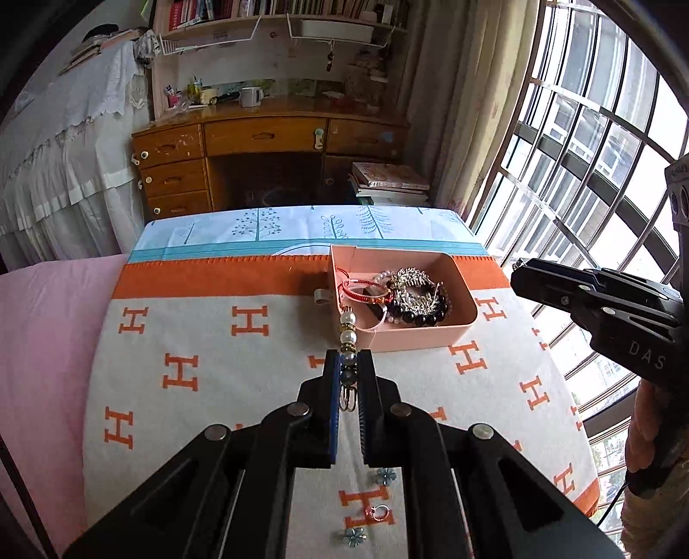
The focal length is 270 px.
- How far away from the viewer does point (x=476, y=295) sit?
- approx. 38.5 cm
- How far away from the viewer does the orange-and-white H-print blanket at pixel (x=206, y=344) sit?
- approx. 27.8 cm
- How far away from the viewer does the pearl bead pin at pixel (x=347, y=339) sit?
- approx. 13.9 cm
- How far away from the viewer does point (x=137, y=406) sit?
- approx. 21.0 cm
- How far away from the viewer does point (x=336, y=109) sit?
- approx. 93.3 cm
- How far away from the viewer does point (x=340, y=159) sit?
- approx. 101.4 cm
